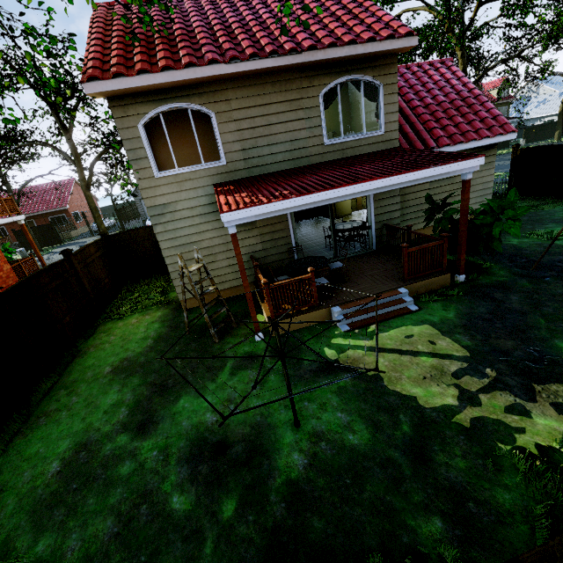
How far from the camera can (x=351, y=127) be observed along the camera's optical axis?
11.4m

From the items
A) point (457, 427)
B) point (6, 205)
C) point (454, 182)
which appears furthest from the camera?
point (6, 205)

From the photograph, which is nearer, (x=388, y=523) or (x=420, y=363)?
(x=388, y=523)

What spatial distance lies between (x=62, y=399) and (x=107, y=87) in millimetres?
7148

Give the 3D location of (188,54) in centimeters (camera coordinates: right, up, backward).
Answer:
(-227, 554, -689)

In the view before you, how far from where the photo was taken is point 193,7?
8.61 meters

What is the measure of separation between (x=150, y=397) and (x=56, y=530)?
2245 millimetres

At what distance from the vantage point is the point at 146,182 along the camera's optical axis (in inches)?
307

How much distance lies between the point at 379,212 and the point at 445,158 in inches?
123

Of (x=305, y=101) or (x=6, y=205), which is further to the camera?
(x=6, y=205)

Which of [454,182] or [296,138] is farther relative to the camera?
[454,182]

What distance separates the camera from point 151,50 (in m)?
7.25

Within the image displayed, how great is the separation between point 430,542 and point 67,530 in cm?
443

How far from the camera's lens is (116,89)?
6594 millimetres

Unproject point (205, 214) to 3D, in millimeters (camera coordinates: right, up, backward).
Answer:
(-2281, 2017, -8438)

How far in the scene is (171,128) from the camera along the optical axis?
1005 cm

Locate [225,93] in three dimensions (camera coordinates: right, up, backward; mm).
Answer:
(-1491, 5012, -7512)

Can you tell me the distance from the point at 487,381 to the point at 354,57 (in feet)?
27.8

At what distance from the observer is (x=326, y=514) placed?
130 inches

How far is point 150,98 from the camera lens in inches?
283

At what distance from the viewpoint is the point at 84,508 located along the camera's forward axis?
389 cm

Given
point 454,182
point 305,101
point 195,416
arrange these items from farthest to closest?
point 454,182
point 305,101
point 195,416

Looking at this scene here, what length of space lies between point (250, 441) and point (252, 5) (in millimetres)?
12025
